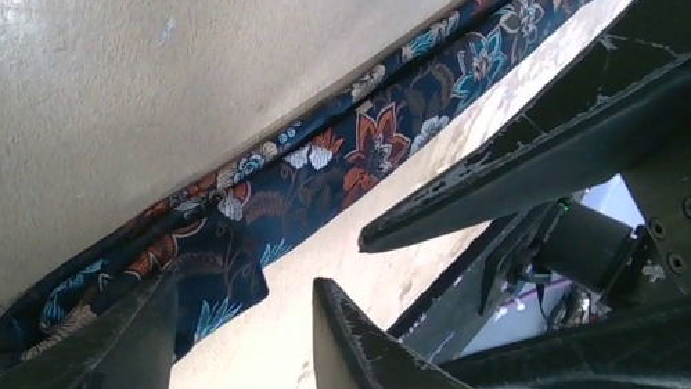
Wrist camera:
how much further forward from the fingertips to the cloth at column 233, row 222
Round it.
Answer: About 2cm.
